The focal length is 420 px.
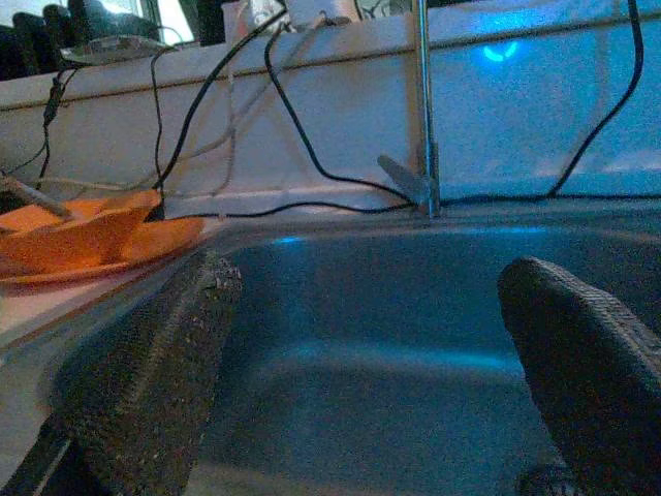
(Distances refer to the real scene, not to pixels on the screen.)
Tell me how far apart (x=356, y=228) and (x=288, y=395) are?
210 millimetres

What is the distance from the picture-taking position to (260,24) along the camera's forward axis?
0.523 m

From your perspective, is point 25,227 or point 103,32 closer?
point 25,227

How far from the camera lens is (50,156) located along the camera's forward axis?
666 millimetres

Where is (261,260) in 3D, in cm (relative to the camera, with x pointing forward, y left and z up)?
(49.3, 8.7, -1.5)

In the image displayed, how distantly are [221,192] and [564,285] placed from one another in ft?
1.934

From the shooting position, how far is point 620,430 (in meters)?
0.061

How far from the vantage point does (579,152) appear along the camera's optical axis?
18.22 inches

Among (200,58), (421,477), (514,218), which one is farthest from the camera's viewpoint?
(200,58)

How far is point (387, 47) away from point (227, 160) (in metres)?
0.266

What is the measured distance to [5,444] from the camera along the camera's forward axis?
0.184 metres

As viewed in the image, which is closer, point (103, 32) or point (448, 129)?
point (448, 129)

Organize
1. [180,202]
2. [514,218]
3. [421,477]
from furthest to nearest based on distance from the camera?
[180,202]
[514,218]
[421,477]

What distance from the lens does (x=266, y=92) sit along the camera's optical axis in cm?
53.7

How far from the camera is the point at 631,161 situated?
47.8 centimetres

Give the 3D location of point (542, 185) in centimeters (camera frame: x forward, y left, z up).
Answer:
(50.4, -25.3, 7.6)

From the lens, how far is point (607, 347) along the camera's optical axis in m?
0.065

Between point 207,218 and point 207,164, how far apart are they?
0.079 m

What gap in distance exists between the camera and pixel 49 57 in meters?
0.687

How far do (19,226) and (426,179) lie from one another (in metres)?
0.468

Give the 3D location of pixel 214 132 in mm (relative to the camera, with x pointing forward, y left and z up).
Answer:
(578, 169, 161)

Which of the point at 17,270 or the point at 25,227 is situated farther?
the point at 25,227
